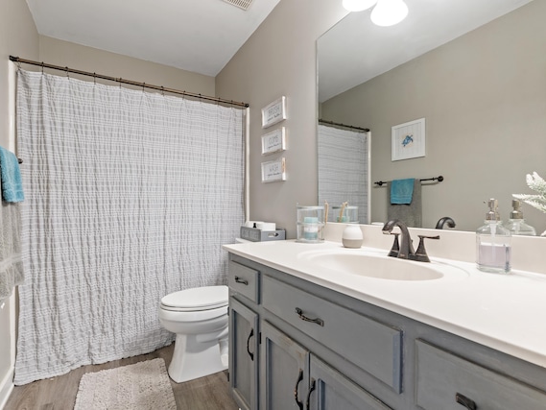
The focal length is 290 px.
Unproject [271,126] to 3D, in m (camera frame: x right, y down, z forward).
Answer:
(-0.01, -0.62, 2.25)

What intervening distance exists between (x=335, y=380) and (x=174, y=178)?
1.89 m

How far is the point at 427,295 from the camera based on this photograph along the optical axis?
25.7 inches

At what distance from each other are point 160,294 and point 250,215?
3.14 ft

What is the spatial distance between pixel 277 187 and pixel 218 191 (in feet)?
1.87

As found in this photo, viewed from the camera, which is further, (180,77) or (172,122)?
(180,77)

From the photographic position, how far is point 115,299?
2.08 metres

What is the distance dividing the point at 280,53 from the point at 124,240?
177 centimetres

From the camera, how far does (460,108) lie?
1061mm

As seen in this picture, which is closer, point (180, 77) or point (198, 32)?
point (198, 32)

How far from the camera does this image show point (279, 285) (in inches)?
41.5

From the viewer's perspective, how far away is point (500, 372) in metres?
0.46

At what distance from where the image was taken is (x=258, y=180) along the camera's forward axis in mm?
2446

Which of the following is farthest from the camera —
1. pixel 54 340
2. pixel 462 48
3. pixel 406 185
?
pixel 54 340

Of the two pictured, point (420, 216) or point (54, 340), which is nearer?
point (420, 216)

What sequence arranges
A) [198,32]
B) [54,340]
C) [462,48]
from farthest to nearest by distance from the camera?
1. [198,32]
2. [54,340]
3. [462,48]

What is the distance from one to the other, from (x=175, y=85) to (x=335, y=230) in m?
2.50

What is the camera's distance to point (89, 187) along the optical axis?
78.5 inches

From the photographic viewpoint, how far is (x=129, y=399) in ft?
5.23

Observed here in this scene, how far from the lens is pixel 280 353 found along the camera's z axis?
42.0 inches

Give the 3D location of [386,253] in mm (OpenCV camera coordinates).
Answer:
(498, 215, 1234)

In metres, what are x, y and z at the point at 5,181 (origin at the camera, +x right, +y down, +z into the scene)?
(-1.21, -0.10, 1.34)

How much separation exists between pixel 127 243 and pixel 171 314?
27.5 inches
